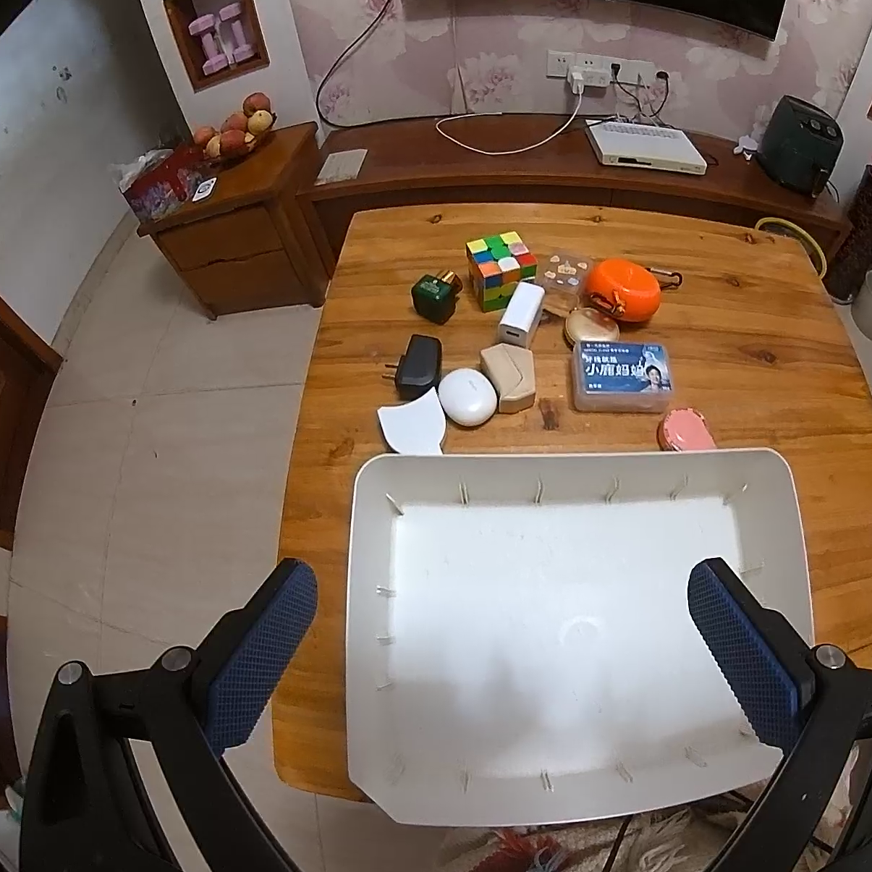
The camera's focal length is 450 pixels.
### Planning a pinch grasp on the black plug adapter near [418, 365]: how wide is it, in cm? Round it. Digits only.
4

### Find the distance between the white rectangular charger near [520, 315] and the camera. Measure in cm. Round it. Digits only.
38

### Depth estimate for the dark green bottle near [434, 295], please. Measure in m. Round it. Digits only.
0.39

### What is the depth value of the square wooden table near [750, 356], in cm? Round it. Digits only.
42

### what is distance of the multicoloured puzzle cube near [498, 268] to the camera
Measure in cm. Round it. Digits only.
39

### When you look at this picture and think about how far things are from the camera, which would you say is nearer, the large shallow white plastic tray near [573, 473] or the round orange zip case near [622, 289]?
large shallow white plastic tray

